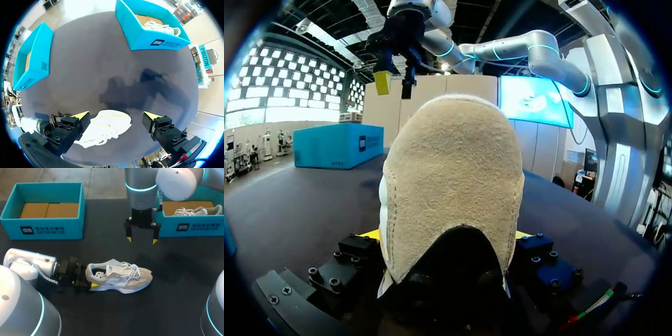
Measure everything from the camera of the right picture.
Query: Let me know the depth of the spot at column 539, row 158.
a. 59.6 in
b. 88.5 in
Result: b.
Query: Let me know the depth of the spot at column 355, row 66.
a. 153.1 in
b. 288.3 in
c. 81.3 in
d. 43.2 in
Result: a.
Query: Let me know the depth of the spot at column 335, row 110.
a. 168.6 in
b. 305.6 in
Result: a.
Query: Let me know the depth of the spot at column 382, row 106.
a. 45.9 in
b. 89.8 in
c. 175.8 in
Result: b.
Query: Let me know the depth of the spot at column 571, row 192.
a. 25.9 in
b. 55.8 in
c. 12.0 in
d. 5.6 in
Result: c.
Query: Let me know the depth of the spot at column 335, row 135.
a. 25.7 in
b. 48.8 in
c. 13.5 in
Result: c.
